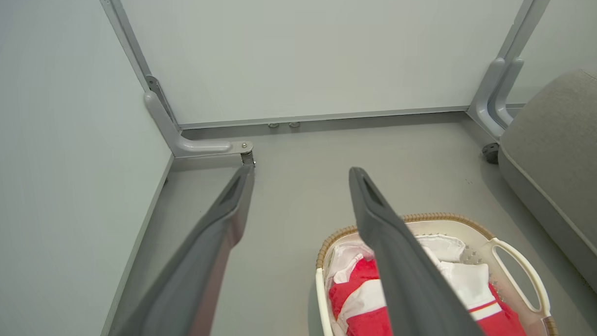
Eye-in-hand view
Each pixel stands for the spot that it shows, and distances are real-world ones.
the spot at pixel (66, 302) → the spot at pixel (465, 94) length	102.6 cm
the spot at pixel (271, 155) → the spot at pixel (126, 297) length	47.9 cm
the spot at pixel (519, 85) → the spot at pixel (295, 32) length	73.6 cm
